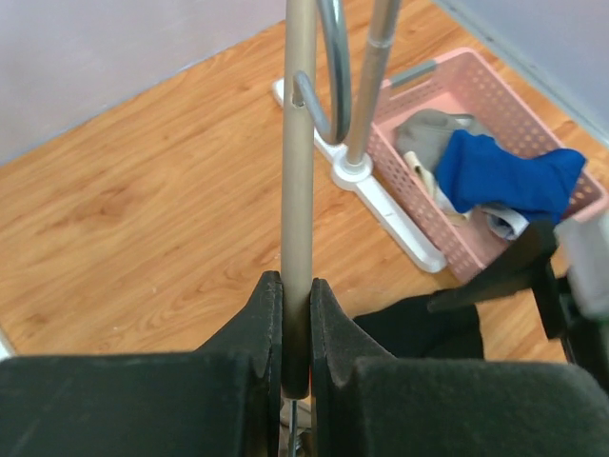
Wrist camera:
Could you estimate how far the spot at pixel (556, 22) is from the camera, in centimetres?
69.4

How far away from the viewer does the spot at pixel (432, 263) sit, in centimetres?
53.4

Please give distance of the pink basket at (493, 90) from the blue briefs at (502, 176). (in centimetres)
16.5

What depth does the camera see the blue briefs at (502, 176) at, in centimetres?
50.8

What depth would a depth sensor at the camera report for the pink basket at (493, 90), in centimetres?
59.7

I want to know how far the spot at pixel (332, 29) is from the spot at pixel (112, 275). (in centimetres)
50.3

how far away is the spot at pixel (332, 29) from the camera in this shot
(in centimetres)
11.9

